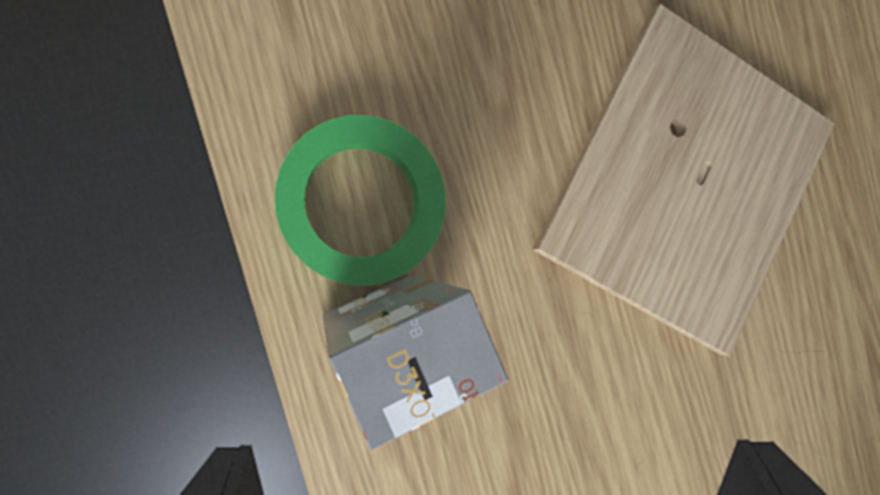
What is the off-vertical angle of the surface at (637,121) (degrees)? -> 90 deg
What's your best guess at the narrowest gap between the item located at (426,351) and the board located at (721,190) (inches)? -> 3.6 inches
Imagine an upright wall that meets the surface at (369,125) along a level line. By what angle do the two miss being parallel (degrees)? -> 90 deg
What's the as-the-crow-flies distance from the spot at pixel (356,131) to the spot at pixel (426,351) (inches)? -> 7.4 inches
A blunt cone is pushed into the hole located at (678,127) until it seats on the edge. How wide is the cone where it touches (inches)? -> 0.6 inches
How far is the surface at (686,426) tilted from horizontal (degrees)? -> 0 deg
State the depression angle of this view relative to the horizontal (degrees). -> 78 deg
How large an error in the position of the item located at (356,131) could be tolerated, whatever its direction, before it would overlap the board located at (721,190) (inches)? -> 3.0 inches
